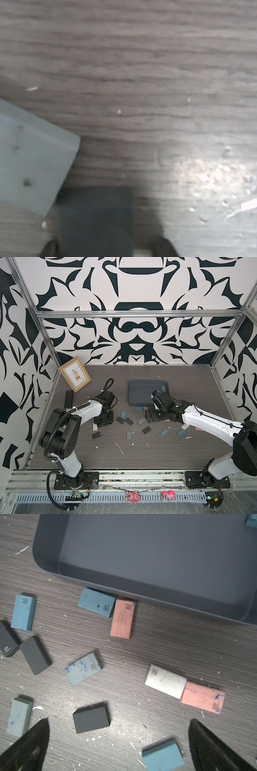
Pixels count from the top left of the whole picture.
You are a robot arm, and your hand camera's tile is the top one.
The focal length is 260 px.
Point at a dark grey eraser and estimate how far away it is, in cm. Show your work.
Position in the image: (95, 248)
Opposite edges: (59, 252), (133, 250)
Apparent size = sqrt((133 - 59)^2 + (252 - 250)^2) = 74 px
Real size: about 2.3 cm
Distance from the camera = focal length * real size / apparent size = 260 * 2.3 / 74 = 8.1 cm
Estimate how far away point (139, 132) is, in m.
0.08
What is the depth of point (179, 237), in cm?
9.3
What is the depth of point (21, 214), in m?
0.09
